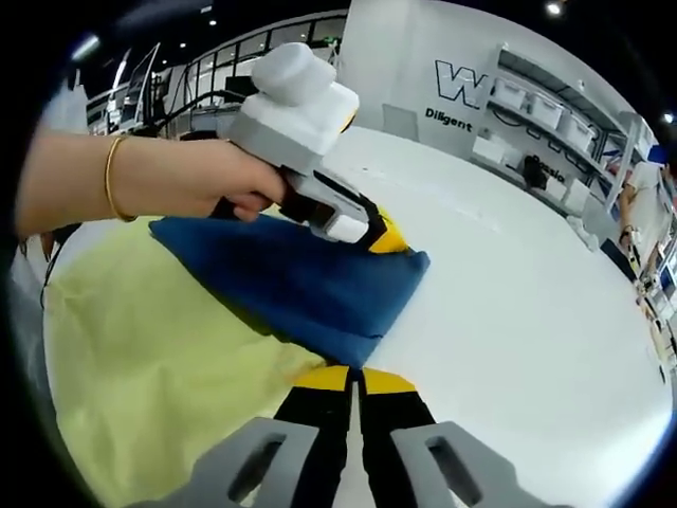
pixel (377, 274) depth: 7.1 inches
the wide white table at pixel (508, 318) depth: 6.8 inches
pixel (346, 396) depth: 3.1 inches
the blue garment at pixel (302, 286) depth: 6.3 inches
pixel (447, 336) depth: 6.0 inches
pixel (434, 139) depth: 81.1 inches
